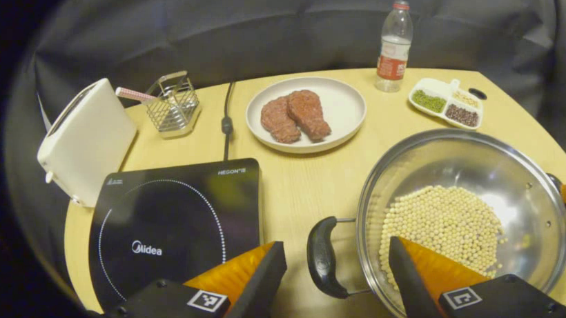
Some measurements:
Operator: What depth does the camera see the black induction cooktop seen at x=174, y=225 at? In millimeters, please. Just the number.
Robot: 224
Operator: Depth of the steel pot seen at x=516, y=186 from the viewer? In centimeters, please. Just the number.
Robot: 17.5
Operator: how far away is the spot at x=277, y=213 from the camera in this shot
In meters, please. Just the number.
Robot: 0.280
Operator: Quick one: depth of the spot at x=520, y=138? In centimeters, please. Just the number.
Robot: 26.3
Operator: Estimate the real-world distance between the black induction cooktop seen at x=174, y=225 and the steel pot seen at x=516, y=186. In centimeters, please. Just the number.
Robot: 45.2
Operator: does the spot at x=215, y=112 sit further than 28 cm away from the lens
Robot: Yes
